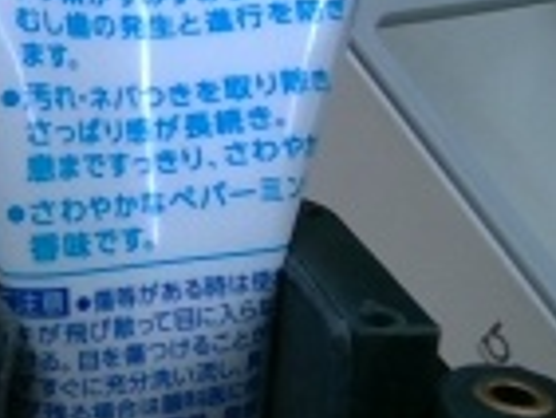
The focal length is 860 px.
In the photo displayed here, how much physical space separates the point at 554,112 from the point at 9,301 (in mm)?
169

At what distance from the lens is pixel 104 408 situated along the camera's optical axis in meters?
0.084

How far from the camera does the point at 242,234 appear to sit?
0.283ft

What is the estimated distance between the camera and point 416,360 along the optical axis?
0.078 meters

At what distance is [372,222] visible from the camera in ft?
0.636

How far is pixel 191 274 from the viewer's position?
0.084 m

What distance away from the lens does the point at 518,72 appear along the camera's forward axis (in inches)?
8.54

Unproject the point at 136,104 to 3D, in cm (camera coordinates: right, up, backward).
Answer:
(-1.3, 1.0, -7.9)

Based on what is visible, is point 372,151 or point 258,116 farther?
point 372,151

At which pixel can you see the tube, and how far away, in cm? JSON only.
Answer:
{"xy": [151, 80], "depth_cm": 8.0}

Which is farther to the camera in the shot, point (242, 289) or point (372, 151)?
point (372, 151)

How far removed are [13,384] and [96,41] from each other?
0.114ft

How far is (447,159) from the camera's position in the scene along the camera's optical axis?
172 millimetres

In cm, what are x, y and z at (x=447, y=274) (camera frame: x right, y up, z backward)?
(3.1, -1.2, -17.7)

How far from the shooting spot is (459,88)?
0.683ft

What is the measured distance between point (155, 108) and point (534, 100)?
0.155 m
